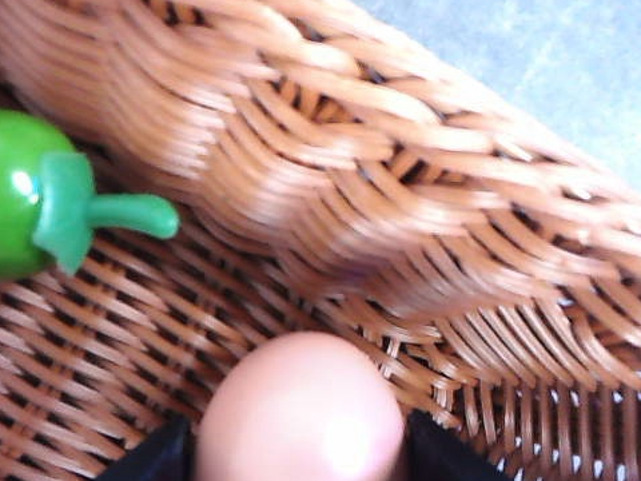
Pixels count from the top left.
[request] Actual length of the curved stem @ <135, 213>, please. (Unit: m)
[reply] I'd say 0.016 m.
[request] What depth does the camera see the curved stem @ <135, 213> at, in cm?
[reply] It's 10.3 cm away.
